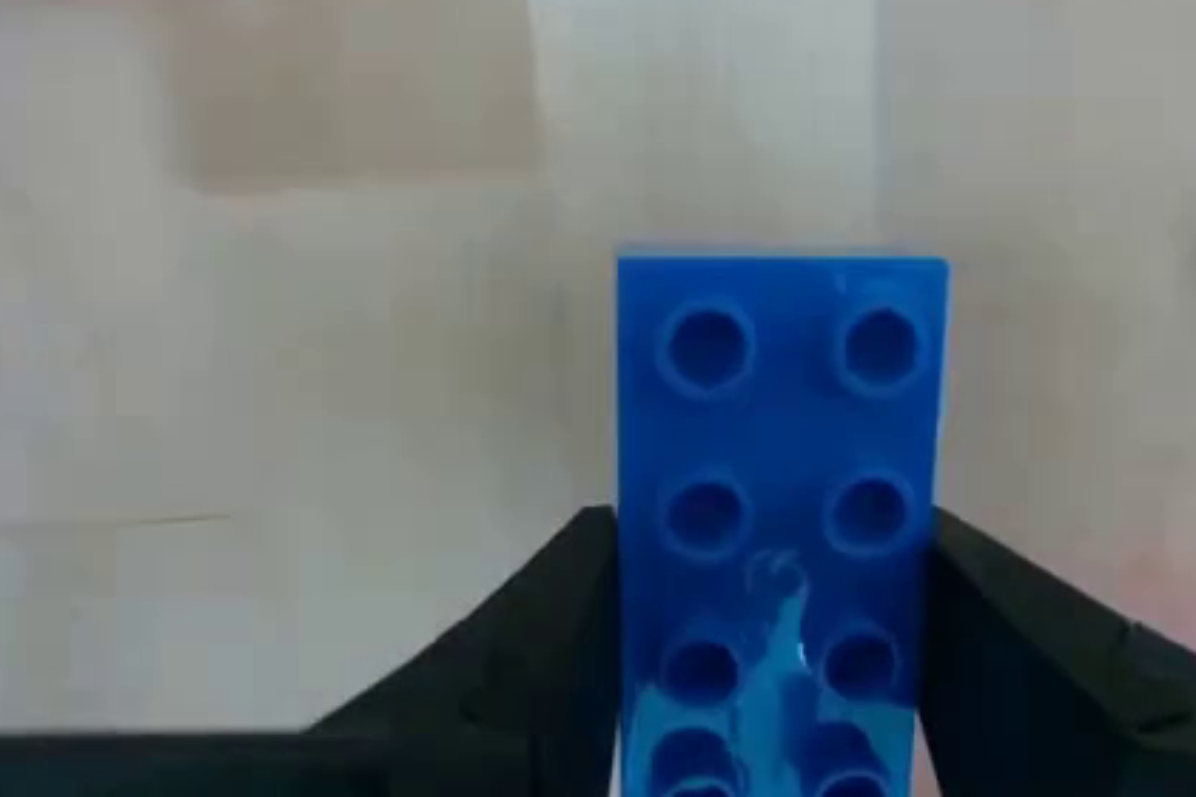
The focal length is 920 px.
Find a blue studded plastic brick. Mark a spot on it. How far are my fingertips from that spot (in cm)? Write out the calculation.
Where the fingertips would meet: pixel (757, 542), depth ≈ 10.9 cm
Blue studded plastic brick: pixel (781, 348), depth ≈ 8.7 cm
Forward = object depth - fingertip depth = 8.7 - 10.9 = -2.2 cm
Right of the fingertips ≈ 0.0 cm
Down from the fingertips ≈ -2.2 cm
Distance = √(forward² + right² + down²) = √((-2.2)² + 0.0² + (-2.2)²) = 3.1 cm
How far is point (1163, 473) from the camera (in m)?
0.145
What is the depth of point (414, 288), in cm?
13.0
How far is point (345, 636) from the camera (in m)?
0.141
